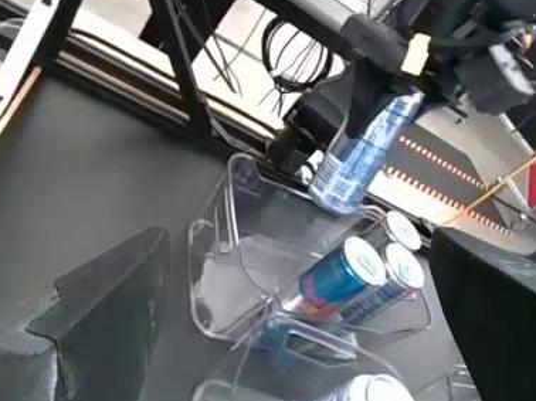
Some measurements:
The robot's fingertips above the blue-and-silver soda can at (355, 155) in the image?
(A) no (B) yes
A

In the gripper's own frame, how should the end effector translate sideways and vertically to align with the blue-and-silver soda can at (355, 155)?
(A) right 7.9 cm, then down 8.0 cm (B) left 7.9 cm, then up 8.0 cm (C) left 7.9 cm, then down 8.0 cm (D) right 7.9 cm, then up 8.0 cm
A

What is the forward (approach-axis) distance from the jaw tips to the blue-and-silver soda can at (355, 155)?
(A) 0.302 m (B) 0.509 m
A

